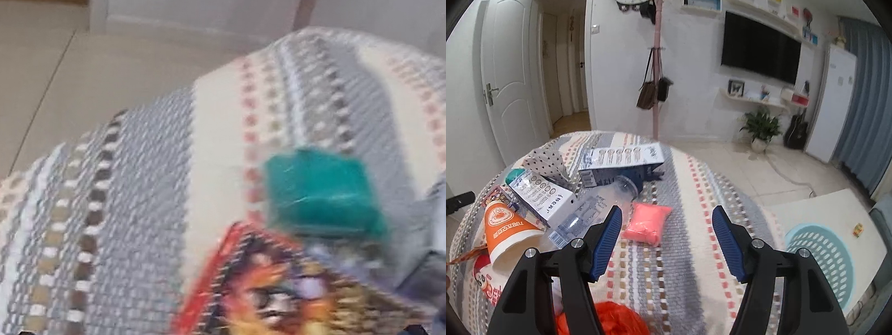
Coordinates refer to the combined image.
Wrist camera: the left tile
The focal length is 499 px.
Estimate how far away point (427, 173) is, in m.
0.27
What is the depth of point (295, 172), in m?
0.21
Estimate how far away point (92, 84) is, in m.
1.50
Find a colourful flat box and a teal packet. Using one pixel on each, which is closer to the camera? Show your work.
Colourful flat box: at (299, 325), depth ≈ 16.8 cm
Teal packet: at (317, 188), depth ≈ 20.9 cm
Comparison: 16.8 < 20.9
Closer to the camera: colourful flat box
